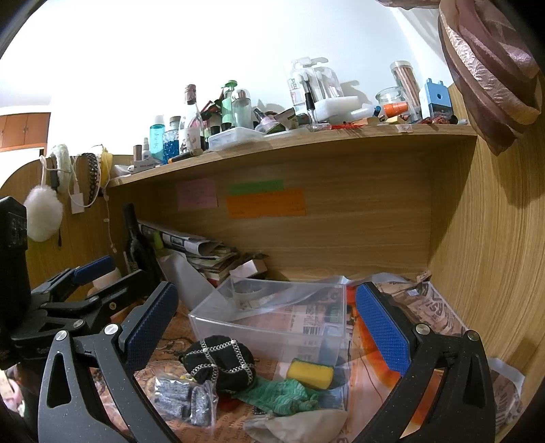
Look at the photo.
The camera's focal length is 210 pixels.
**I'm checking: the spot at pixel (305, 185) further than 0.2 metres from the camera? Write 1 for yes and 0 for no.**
1

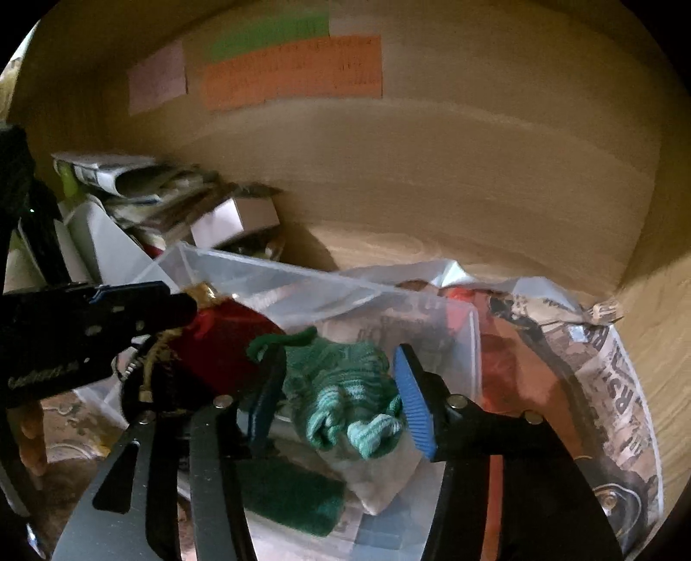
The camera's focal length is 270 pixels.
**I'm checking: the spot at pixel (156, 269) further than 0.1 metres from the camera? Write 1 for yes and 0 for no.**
1

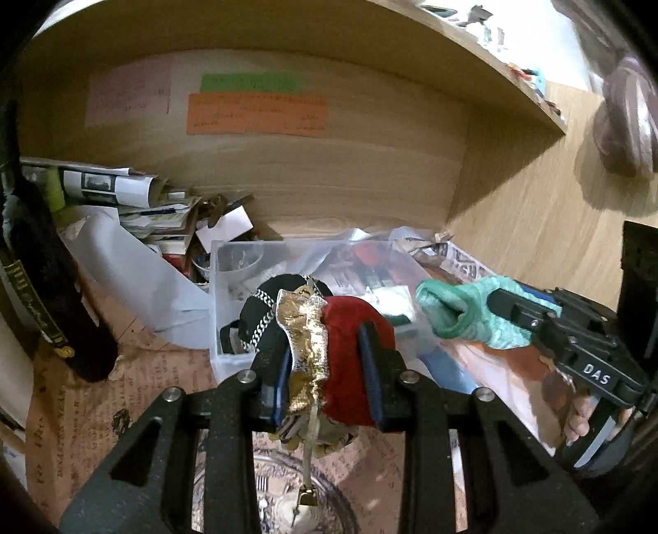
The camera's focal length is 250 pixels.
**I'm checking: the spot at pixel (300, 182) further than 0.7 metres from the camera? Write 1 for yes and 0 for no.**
0

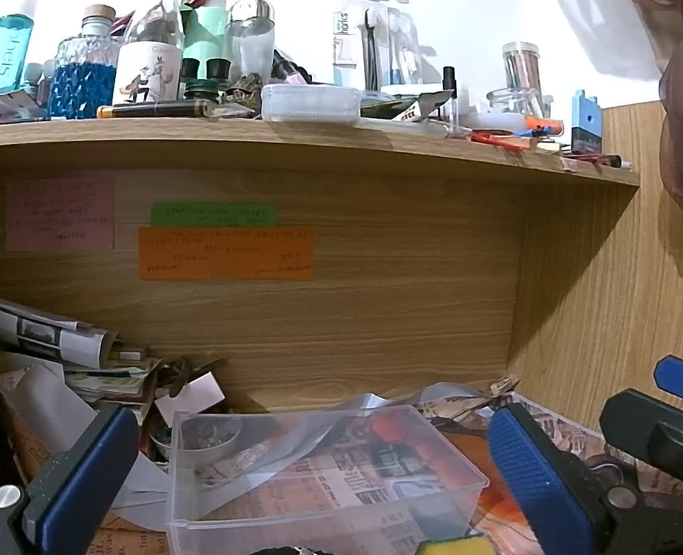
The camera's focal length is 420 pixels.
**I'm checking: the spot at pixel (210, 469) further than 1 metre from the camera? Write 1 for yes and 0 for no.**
0

